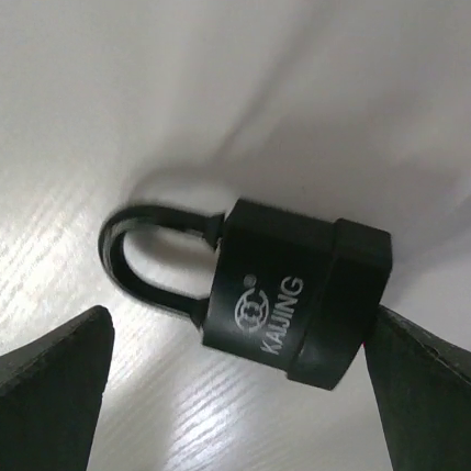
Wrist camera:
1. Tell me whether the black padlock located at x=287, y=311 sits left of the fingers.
no
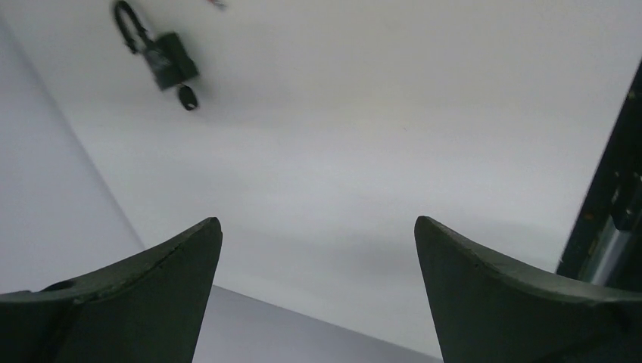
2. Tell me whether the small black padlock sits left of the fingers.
yes
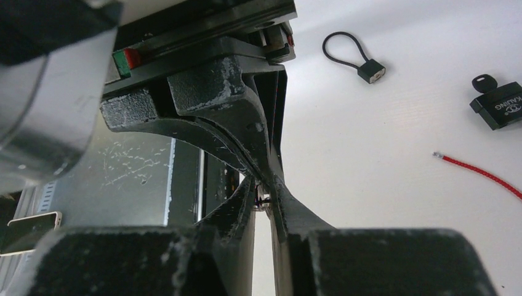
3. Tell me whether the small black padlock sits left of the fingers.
no
